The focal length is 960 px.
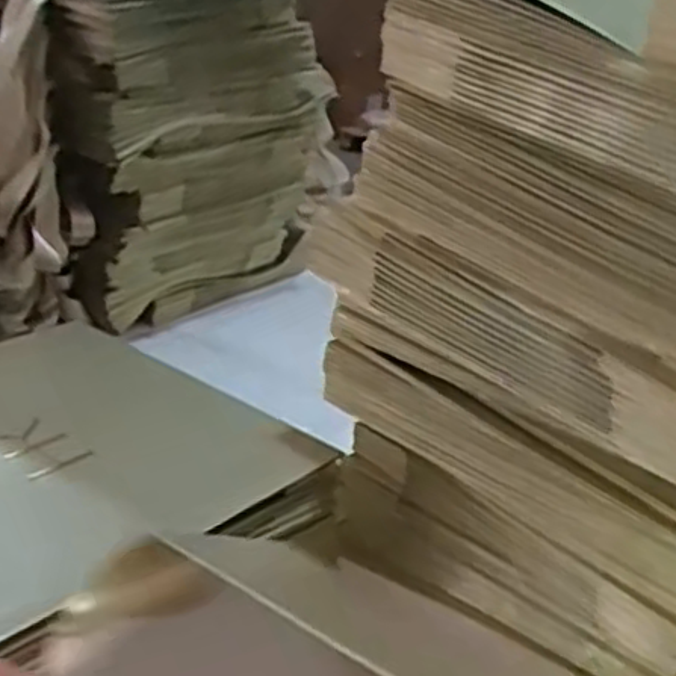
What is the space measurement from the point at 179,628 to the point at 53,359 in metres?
0.394

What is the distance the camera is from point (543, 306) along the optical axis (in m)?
0.573

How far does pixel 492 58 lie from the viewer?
561 millimetres

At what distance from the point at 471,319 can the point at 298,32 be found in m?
0.681

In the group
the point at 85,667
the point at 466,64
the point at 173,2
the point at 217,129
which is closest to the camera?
the point at 85,667

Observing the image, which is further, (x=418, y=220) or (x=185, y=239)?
(x=185, y=239)

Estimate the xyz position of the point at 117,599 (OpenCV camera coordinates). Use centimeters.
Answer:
(-8.5, 10.1, 36.8)

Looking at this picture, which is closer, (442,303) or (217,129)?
(442,303)

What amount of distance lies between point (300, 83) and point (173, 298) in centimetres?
30.6

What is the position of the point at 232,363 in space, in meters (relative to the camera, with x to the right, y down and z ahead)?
(-0.121, 0.030, 1.107)

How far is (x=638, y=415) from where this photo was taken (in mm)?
496

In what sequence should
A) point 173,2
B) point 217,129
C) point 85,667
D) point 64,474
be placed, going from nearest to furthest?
point 85,667 → point 64,474 → point 173,2 → point 217,129

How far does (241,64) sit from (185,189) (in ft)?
0.516

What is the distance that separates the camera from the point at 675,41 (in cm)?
49.0

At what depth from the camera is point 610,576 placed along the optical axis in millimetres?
586

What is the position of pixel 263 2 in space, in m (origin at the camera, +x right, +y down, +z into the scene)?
(-0.084, -0.382, 1.114)

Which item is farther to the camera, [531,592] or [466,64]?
[531,592]

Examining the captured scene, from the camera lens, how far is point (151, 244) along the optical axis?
3.551ft

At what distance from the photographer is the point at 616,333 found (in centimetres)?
54.3

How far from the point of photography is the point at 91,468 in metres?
0.646

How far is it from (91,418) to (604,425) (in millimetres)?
358

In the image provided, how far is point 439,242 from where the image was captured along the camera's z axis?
620 mm

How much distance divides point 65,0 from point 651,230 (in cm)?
66.4
